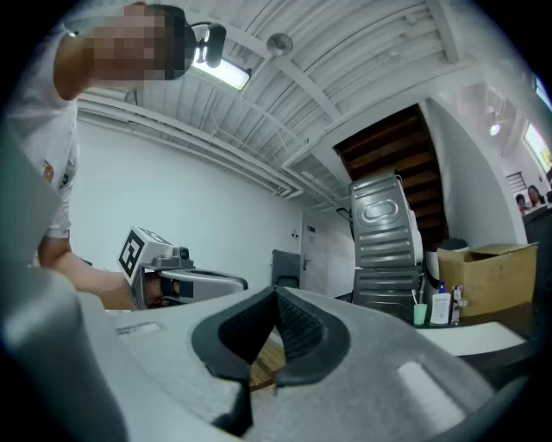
Question: between the spot at pixel [260, 109] and the spot at pixel [320, 317] which is further from camera
Answer: My answer is the spot at pixel [260, 109].

Question: between the spot at pixel [171, 226] and the spot at pixel [261, 201] which is further from camera
Answer: My answer is the spot at pixel [261, 201].

Question: between the spot at pixel [172, 149] and the spot at pixel [359, 129] which is further from camera
Answer: My answer is the spot at pixel [172, 149].

Question: What's the range from the camera to the spot at pixel [158, 238], in meters?
Answer: Looks like 0.16 meters.

Question: What is the true 3D distance from the spot at pixel [158, 238] to the spot at pixel [320, 317], in meters?
Answer: Around 0.24 meters.

